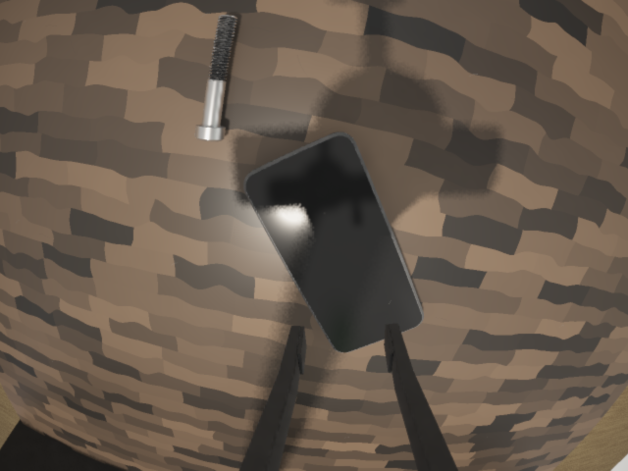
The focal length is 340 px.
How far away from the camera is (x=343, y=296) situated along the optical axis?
23.7 cm

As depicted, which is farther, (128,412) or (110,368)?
(128,412)

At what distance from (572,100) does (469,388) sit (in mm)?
274

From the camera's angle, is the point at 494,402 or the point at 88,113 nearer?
the point at 88,113

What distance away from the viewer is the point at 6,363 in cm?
31.2

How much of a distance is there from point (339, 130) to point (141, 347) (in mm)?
253

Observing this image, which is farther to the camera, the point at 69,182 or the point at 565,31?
the point at 69,182

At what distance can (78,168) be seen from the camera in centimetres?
21.3

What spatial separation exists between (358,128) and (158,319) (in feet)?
0.716

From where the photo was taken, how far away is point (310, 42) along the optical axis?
18.2cm

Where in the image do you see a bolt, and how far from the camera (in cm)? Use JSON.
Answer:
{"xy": [217, 81], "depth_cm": 17.8}

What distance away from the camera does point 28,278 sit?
0.254m

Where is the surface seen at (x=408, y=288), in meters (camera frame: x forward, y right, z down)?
(0.233, 0.067, 0.038)

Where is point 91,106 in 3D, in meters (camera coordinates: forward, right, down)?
(0.196, -0.162, -0.092)

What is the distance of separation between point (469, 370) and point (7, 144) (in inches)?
18.43

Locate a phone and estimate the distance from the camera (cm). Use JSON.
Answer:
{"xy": [336, 240], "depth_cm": 22.1}

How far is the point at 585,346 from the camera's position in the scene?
270 mm

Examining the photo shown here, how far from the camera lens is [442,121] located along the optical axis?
197 millimetres

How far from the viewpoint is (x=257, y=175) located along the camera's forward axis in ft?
0.674
